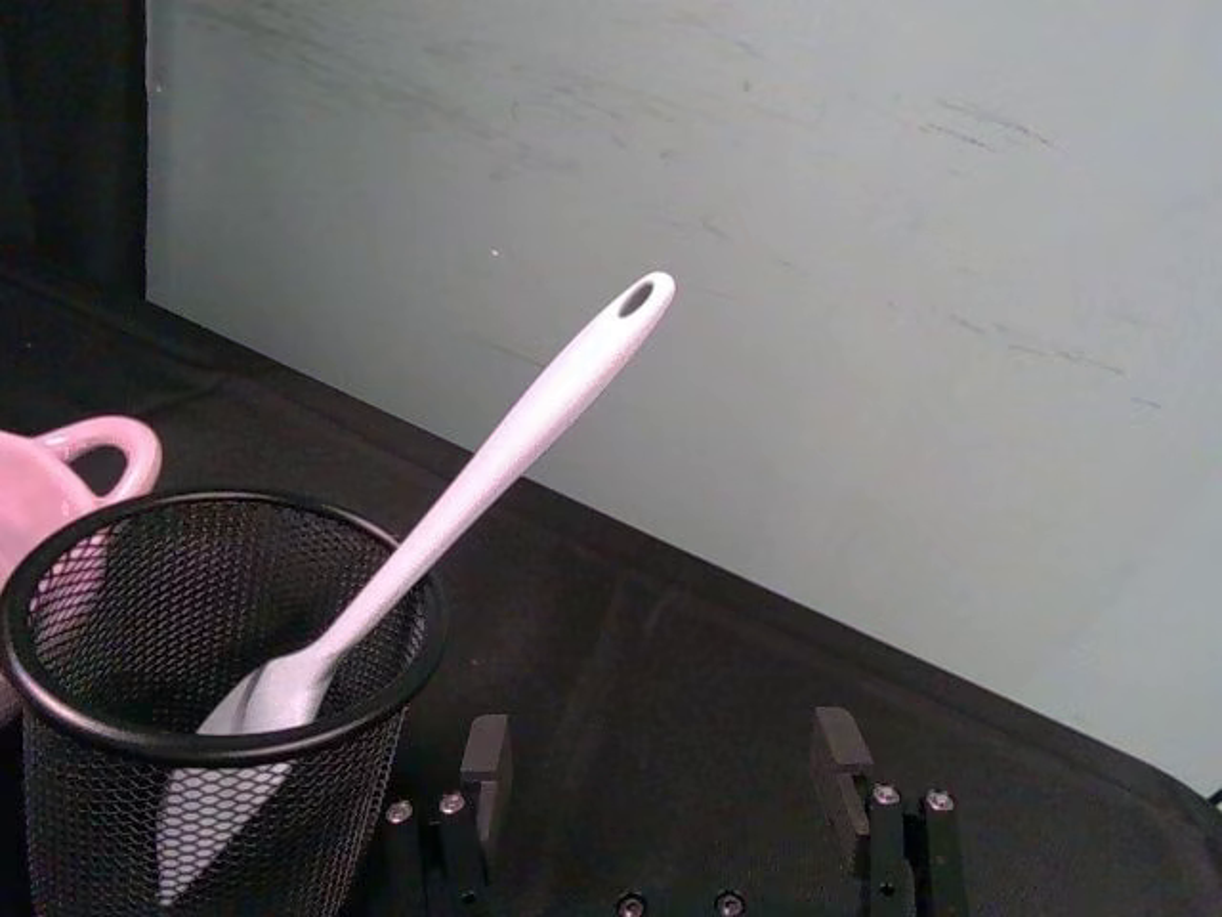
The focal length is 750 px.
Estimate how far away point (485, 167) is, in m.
0.71
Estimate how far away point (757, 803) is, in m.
0.30
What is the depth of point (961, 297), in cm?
62.3
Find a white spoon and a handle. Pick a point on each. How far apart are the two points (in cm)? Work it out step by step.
White spoon: pixel (277, 698), depth ≈ 17.8 cm
Handle: pixel (604, 344), depth ≈ 17.4 cm
Offset in the image plane ≈ 11.4 cm
Depth offset = 17.8 - 17.4 = 0.4 cm
Distance = √(offset in the image plane² + depth offset²) = √(11.4² + 0.4²) = 11.4 cm
